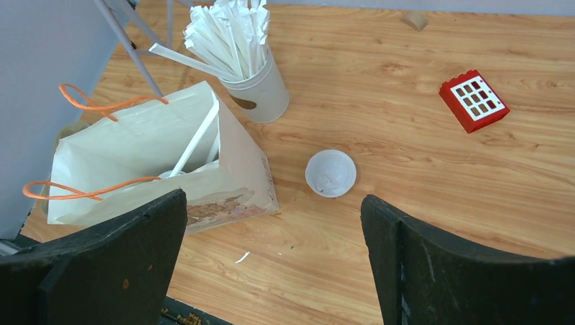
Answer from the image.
| the round white plastic lid @ (330, 169) or the bag @ (178, 135) in front | The bag. |
| breadth of the round white plastic lid @ (330, 169) | 9.1 centimeters. |
| d(the round white plastic lid @ (330, 169), the bag @ (178, 135)) | 27.5 centimeters. |
